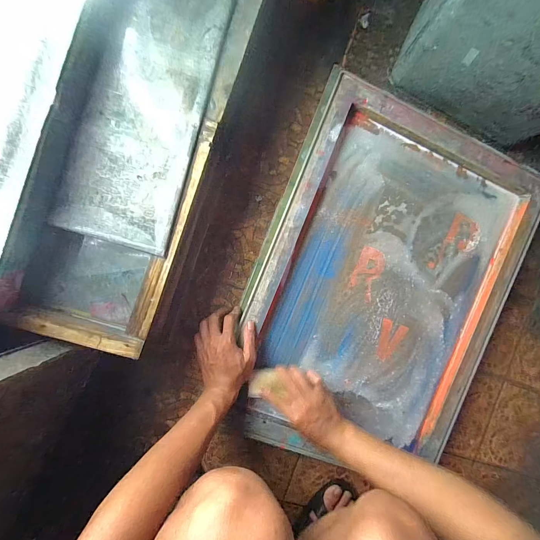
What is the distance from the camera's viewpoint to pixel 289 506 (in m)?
0.561

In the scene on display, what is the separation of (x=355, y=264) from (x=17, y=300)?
0.520m

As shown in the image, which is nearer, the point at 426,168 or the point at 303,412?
the point at 303,412

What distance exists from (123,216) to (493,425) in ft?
2.762

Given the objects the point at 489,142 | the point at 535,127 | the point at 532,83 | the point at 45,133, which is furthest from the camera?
the point at 489,142

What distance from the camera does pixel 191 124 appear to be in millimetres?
418

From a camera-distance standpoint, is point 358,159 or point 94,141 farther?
point 358,159

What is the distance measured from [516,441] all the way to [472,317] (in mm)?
324

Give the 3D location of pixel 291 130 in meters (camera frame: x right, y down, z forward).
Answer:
(0.044, -0.266, 0.573)

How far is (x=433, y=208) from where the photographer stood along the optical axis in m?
0.565

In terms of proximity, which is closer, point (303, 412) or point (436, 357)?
point (303, 412)

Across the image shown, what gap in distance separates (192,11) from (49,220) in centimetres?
33.5

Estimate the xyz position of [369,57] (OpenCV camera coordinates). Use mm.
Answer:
(200, -415, 583)

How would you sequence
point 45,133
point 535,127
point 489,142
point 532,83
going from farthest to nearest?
point 489,142 > point 535,127 > point 532,83 > point 45,133

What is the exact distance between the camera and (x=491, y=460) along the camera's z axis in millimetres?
577

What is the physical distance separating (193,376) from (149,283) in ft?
0.795

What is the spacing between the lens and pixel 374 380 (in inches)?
21.98

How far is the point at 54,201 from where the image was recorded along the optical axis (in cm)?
40.1

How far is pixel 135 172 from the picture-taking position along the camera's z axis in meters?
0.417

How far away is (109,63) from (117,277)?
28.4 cm

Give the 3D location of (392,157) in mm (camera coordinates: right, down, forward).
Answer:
(238, -214, 553)

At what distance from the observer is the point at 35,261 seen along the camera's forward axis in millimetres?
400

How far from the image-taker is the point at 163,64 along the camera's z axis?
1.362ft
